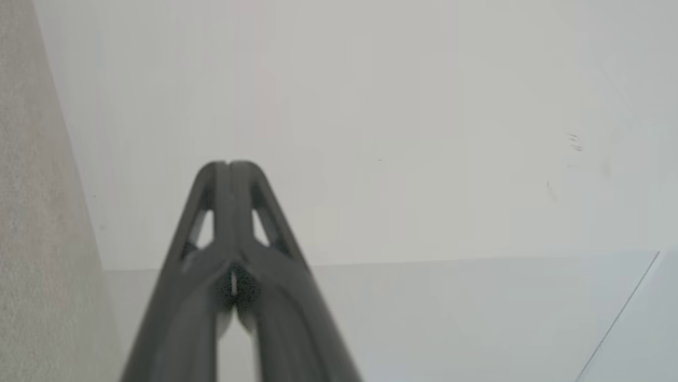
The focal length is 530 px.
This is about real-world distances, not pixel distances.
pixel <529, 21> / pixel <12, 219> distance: 43.4 cm
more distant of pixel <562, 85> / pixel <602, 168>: pixel <602, 168>
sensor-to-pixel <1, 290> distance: 27.5 cm
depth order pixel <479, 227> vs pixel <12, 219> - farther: pixel <479, 227>
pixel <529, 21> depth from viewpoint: 47.0 cm
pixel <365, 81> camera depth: 48.7 cm
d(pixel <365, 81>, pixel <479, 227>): 24.1 cm
